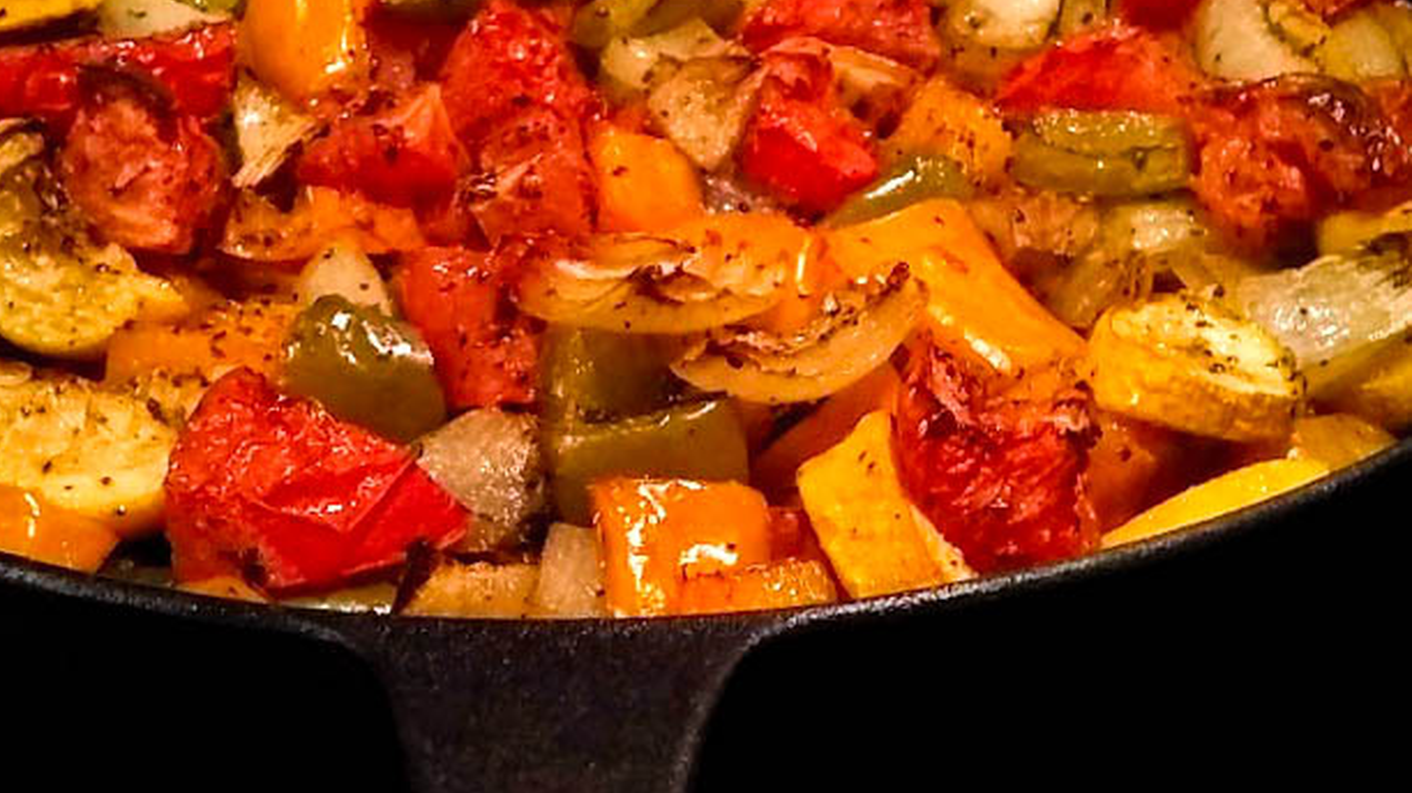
1. how wide would u say the red bell pepper piece at (294, 494) is
Answer in cm.
3.1 cm
2. Order the skillet handle at (552, 718) and the orange bell pepper piece at (958, 287) by distance to the camera: which is closest?
The skillet handle
3. What depth does the camera see the onion slice at (810, 346) at, in cm?
46.4 cm
